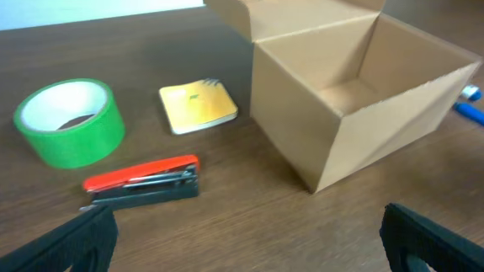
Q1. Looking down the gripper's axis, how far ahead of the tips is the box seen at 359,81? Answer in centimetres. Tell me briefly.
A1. Roughly 32.7 centimeters.

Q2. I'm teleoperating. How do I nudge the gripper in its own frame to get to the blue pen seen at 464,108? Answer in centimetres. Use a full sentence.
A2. Move the gripper 28.7 centimeters to the right, 7.4 centimeters down and 26.7 centimeters forward.

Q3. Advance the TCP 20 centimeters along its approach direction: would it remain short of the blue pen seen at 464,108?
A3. yes

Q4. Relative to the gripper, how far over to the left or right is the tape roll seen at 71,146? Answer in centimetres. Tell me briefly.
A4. 17.3 centimeters to the left, approximately.

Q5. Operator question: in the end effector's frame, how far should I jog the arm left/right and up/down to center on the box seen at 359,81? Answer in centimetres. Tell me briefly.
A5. Move 16.1 centimeters to the right and 5.6 centimeters down.

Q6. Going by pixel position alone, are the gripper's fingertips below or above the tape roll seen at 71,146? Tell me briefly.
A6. The gripper's fingertips appear below the tape roll seen at 71,146 in the photo.

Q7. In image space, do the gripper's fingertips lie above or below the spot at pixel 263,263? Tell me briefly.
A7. In the photo, the gripper's fingertips are above the spot at pixel 263,263.

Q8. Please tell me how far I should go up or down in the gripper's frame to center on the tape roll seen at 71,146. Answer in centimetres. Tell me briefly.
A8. It's 6.4 centimeters down in the gripper's frame.

